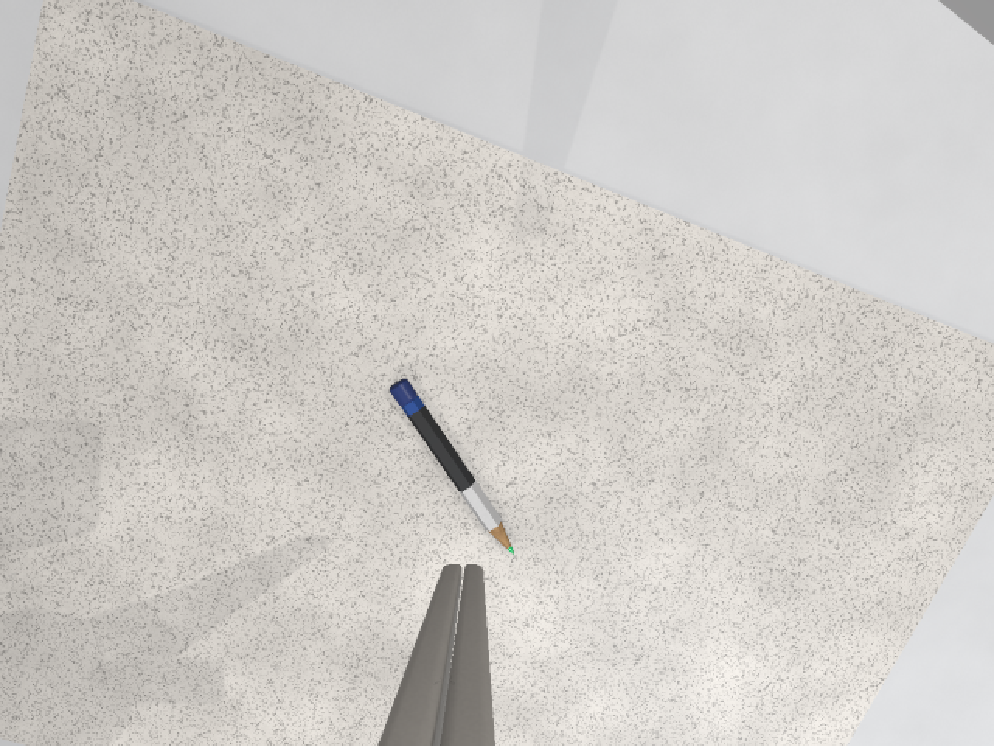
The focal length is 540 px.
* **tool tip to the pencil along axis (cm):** 9.4
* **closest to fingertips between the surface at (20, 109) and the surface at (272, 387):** surface at (272, 387)
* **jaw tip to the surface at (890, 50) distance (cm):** 26.3
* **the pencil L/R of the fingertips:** left
